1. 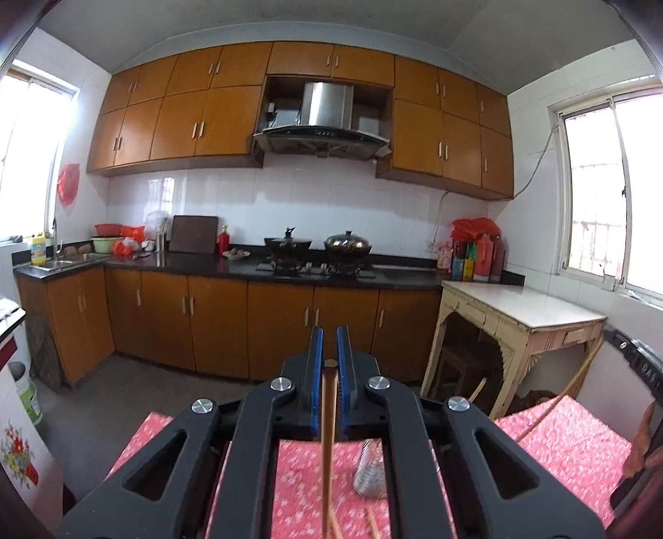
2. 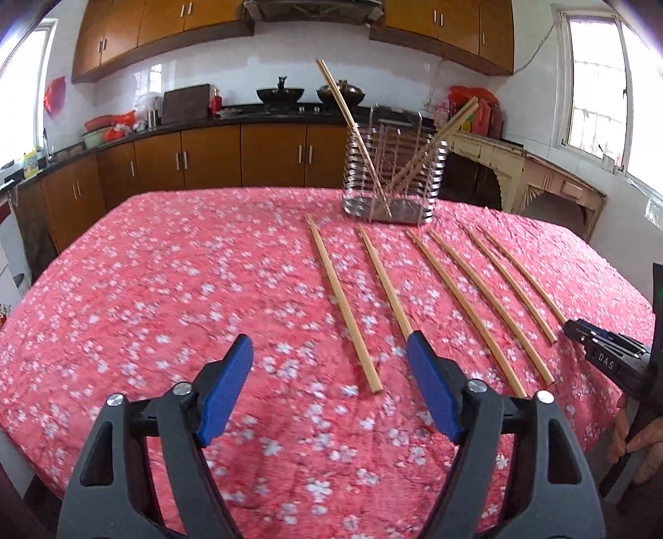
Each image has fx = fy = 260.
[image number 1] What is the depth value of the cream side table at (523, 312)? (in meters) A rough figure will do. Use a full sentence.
From where the picture was taken, the cream side table at (523, 312) is about 0.8 m away.
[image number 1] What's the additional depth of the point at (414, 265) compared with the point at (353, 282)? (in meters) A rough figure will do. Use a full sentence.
The distance from the camera to the point at (414, 265) exceeds that to the point at (353, 282) by 0.6 m.
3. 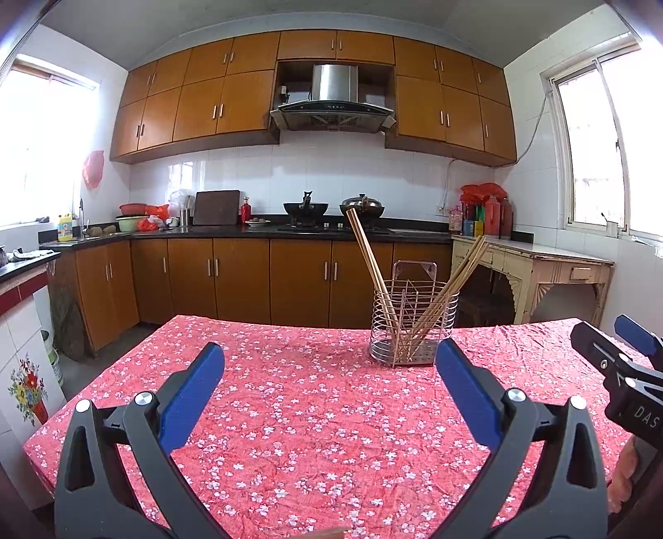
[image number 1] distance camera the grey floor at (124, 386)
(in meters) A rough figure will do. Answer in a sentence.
The distance between the camera and the grey floor at (124, 386) comes out to 1.1 m.
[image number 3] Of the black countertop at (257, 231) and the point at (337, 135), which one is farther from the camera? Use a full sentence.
Ranking the point at (337, 135) and the black countertop at (257, 231) by depth, the farther comes out as the point at (337, 135).
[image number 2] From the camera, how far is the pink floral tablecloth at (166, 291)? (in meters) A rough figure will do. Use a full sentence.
The pink floral tablecloth at (166, 291) appears at a camera distance of 0.2 m.
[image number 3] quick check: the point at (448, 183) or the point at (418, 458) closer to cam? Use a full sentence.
Of the point at (448, 183) and the point at (418, 458), the lower depth value goes to the point at (418, 458).
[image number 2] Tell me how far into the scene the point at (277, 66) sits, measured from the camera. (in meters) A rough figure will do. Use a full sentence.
The camera is separated from the point at (277, 66) by 1.4 m.
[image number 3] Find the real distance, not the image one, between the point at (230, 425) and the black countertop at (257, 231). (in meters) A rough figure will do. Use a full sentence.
The segment joining the point at (230, 425) and the black countertop at (257, 231) has a length of 1.4 m.
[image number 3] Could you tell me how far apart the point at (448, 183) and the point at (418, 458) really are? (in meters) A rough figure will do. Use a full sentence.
Taking depth into account, the point at (448, 183) and the point at (418, 458) are 2.2 m apart.
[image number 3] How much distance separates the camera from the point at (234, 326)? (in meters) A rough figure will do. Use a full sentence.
The point at (234, 326) lies at roughly 0.5 m from the camera.
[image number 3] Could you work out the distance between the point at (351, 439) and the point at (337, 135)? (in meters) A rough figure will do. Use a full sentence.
The point at (337, 135) lies at a distance from the point at (351, 439) of about 2.1 m.
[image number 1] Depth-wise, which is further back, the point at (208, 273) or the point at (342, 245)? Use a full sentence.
Out of the point at (208, 273) and the point at (342, 245), the one further from the camera is the point at (342, 245).
